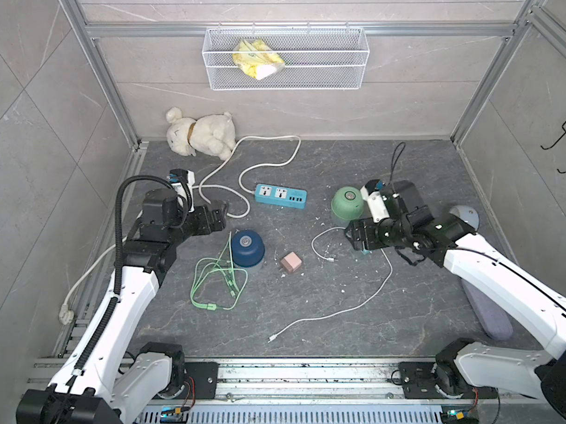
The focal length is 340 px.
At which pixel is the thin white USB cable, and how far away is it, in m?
(384, 253), 0.946 m
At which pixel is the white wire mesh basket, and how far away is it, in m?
(313, 54), 0.928 m
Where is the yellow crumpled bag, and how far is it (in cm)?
(256, 58), 86.5 cm
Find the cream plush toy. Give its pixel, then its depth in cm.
(218, 140), 110.7 cm
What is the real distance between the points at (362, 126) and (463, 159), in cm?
39.0
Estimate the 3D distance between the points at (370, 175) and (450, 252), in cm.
60.8
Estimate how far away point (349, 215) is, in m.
0.927
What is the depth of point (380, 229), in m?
0.703
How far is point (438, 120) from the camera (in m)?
1.220
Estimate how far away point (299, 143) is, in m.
1.212
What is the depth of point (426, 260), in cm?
94.0
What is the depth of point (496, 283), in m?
0.483
